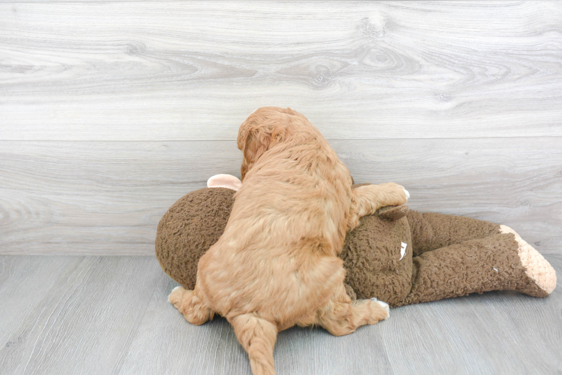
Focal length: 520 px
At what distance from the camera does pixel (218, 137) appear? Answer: approximately 835 millimeters
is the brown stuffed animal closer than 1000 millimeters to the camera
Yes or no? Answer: yes
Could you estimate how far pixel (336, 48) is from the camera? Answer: approximately 801 millimeters
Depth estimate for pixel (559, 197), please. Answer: approximately 861 millimeters
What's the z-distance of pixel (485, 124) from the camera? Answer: approximately 829 millimeters
